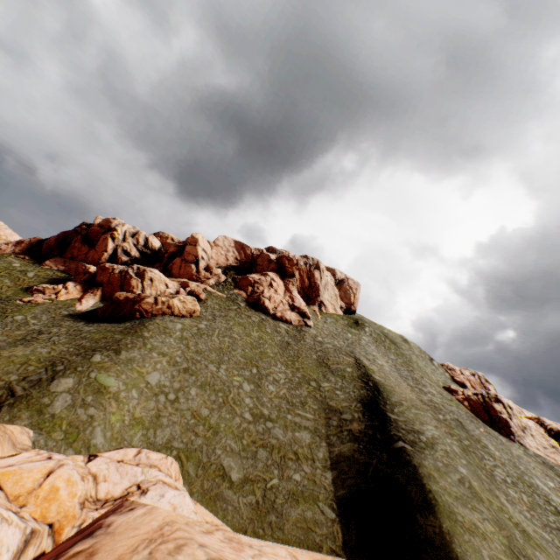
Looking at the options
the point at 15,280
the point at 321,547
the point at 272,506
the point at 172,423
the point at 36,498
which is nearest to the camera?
the point at 36,498

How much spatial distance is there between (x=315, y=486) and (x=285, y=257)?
4228 centimetres

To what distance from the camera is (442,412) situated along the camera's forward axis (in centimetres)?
3866

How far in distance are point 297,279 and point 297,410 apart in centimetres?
3213

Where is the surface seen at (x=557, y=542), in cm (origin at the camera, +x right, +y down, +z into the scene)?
(2273, 2151, 2291)

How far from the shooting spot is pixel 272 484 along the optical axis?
18.9 metres

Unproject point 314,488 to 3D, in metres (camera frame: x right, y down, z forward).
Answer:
(2.37, 14.30, 19.19)

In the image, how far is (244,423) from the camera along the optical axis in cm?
2367

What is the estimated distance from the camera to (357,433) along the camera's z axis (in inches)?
958

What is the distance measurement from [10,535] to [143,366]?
18681 mm

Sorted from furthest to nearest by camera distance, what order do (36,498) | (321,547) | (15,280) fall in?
1. (15,280)
2. (321,547)
3. (36,498)

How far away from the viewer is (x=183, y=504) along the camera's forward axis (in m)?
11.9

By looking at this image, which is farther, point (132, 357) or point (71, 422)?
point (132, 357)

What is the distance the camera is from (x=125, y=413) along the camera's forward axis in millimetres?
19719

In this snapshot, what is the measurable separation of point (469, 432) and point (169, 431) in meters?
36.6

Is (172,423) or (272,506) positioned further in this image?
(172,423)

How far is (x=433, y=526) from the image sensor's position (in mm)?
14820

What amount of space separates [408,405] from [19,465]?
29.9 meters

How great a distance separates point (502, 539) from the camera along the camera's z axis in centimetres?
1580

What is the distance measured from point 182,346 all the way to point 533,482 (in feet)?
133

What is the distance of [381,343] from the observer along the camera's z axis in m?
57.3

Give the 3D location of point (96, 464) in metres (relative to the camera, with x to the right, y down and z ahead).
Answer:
(-7.70, 7.73, 11.76)

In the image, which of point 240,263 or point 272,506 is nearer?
point 272,506
